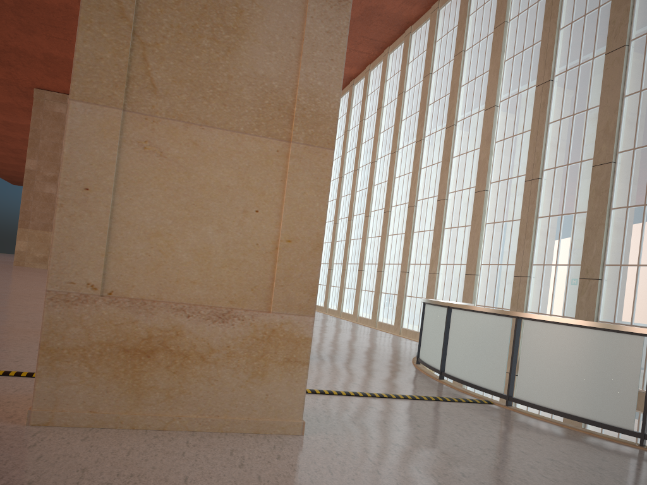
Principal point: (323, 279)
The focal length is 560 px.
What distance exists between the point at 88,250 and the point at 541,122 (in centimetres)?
1811

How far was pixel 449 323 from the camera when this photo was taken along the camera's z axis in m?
12.6

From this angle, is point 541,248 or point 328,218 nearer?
point 541,248

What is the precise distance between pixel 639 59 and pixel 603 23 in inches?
94.9

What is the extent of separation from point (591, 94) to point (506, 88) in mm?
5121

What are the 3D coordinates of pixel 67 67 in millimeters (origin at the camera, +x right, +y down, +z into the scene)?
(-21514, -17801, 46949)

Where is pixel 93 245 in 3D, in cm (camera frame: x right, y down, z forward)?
(-252, -37, 612)

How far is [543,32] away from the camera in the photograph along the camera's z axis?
20.5 metres

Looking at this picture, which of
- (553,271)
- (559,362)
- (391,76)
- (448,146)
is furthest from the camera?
(391,76)

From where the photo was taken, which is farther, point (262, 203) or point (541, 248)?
point (541, 248)

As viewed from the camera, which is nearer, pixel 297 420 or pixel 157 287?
pixel 157 287

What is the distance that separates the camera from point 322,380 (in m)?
10.8

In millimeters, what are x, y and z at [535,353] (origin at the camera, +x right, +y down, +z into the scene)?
(3748, 1324, 9887)

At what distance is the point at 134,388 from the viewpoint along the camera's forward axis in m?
6.29

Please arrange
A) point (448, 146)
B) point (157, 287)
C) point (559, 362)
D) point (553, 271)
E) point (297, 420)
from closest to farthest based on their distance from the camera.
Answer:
1. point (157, 287)
2. point (297, 420)
3. point (559, 362)
4. point (553, 271)
5. point (448, 146)

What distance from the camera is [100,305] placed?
6158mm

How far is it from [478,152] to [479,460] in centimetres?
1960

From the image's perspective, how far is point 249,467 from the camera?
548 cm

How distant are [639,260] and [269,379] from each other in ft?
42.2

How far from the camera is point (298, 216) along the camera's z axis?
6.77 m

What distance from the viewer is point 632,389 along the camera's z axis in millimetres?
8505

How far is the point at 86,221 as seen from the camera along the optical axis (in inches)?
240

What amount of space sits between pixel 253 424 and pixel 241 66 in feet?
13.9
